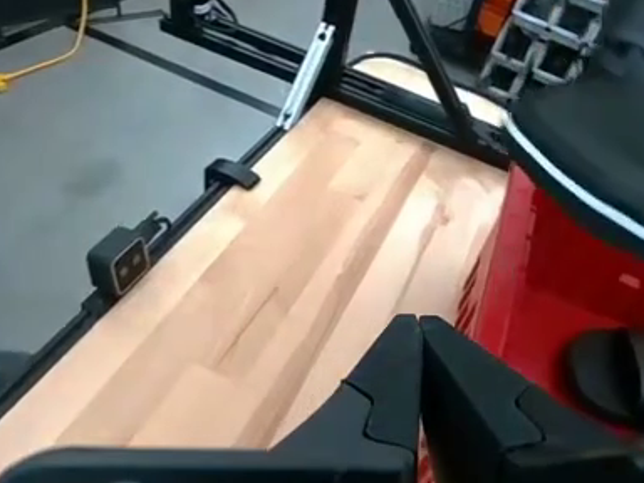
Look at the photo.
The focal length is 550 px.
Depth-wise, of the point at (566, 41) and the point at (163, 312), the nearer is the point at (163, 312).
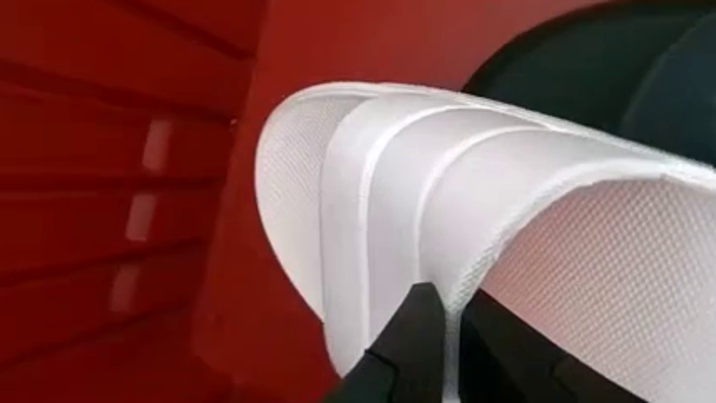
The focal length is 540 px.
Depth-wise, of the point at (400, 96) and the point at (583, 181), the nearer is the point at (583, 181).
